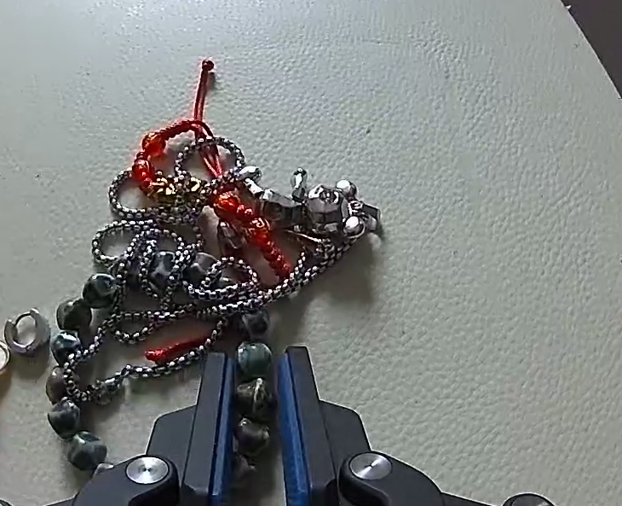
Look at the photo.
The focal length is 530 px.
please estimate depth for point <544, 186>
Report lengths in centimeters. Roughly is fine. Use a full sentence. The camera sees point <544, 186> at a depth of 15 cm.
please estimate depth for point <484, 223>
Report lengths in centimeters. Roughly is fine. Use a full sentence. The camera sees point <484, 223> at a depth of 15 cm.
please estimate depth for point <422, 258>
Report lengths in centimeters. Roughly is fine. Use a full sentence. The camera sees point <422, 258> at a depth of 14 cm.
please estimate depth for point <410, 278>
Report lengths in centimeters. Roughly is fine. Use a full sentence. The camera sees point <410, 278> at a depth of 14 cm.
please estimate depth for point <581, 198>
Report lengths in centimeters. Roughly is fine. Use a full sentence. The camera sees point <581, 198> at a depth of 15 cm.
please estimate depth for point <211, 456>
Report lengths in centimeters. Roughly is fine. Use a full sentence. The camera sees point <211, 456> at a depth of 8 cm.
